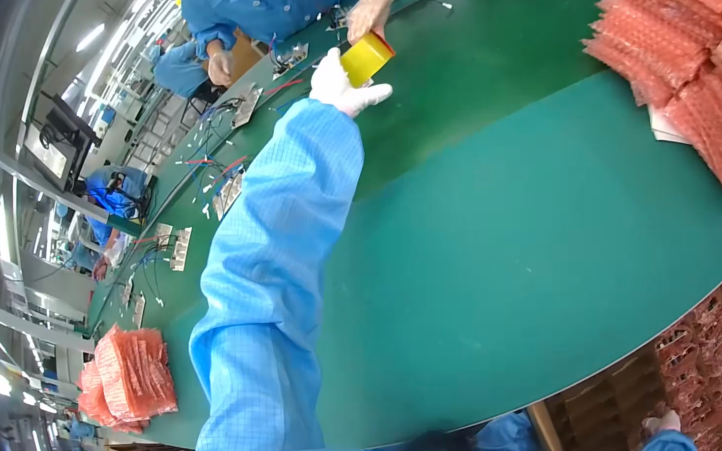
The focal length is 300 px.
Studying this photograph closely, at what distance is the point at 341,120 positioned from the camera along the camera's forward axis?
1.057ft

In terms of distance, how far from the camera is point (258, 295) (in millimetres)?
241

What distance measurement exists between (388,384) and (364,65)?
0.449m

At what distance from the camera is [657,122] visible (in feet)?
0.784

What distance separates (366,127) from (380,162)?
10.5 centimetres

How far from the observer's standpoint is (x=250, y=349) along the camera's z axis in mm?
212

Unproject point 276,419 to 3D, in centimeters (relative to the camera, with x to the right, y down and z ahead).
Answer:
(-6.6, 13.4, 17.6)

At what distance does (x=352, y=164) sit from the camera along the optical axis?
0.345 metres

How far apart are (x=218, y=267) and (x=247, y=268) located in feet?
0.094

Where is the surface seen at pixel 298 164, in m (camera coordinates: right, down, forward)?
(-0.067, -0.064, 0.310)

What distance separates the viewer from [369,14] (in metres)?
0.385

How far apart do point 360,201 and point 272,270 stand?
0.219m

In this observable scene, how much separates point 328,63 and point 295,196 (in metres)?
0.215

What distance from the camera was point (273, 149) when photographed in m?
0.310

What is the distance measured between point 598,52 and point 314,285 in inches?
19.79

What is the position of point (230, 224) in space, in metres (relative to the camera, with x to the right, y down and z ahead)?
(-0.126, -0.002, 0.272)

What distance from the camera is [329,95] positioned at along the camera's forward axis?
13.97 inches

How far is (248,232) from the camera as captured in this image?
26.6 cm
